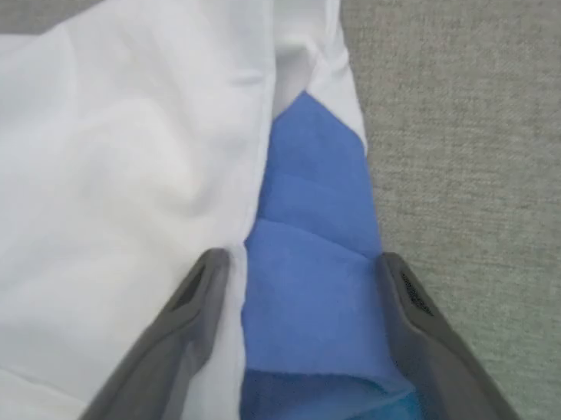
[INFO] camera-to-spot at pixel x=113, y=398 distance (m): 0.062
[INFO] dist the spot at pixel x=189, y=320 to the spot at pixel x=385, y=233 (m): 0.055
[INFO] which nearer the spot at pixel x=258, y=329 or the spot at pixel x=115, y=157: spot at pixel x=258, y=329
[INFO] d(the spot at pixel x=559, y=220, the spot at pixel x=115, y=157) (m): 0.128
